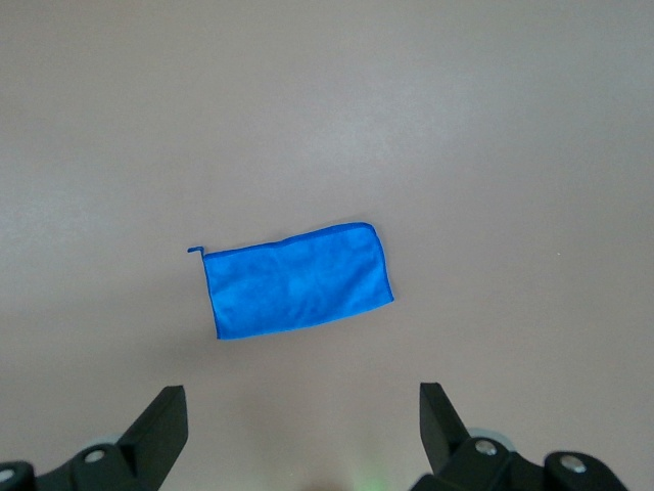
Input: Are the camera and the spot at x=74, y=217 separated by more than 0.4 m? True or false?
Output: True.
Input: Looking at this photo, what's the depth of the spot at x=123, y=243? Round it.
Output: Roughly 0.64 m.
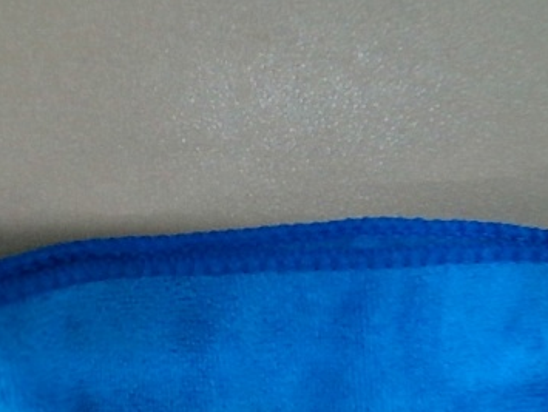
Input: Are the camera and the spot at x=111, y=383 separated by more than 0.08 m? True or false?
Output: True.
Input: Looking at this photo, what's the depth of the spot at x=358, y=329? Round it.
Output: Roughly 0.14 m.
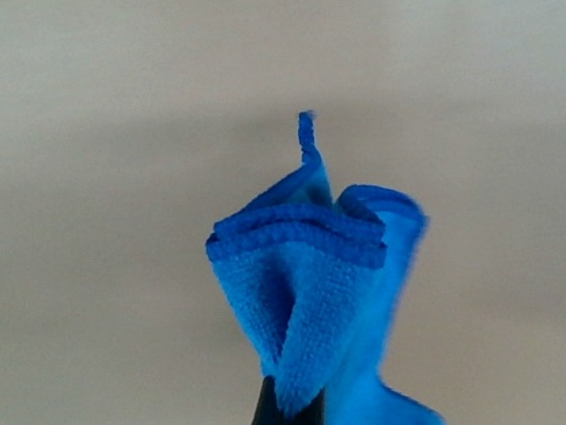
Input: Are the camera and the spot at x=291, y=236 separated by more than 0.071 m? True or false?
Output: True.
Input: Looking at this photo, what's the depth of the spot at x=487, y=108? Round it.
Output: Roughly 0.38 m.
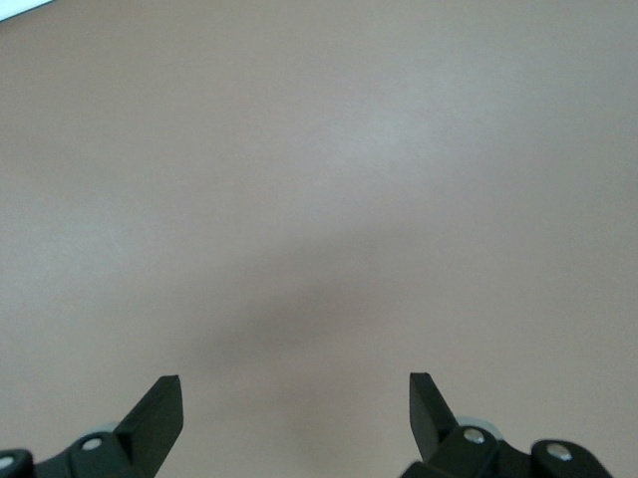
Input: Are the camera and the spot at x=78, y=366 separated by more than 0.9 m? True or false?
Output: False.
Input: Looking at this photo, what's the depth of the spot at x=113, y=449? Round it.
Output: Roughly 0.10 m.
